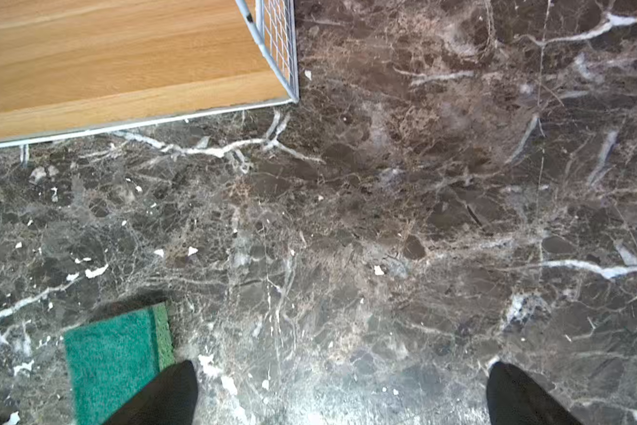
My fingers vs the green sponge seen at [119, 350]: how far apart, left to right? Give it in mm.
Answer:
That's 163 millimetres left.
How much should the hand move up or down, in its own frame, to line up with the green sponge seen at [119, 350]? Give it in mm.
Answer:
Move 115 millimetres down.
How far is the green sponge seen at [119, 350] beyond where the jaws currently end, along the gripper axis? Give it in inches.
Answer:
4.0 inches in the pointing direction.
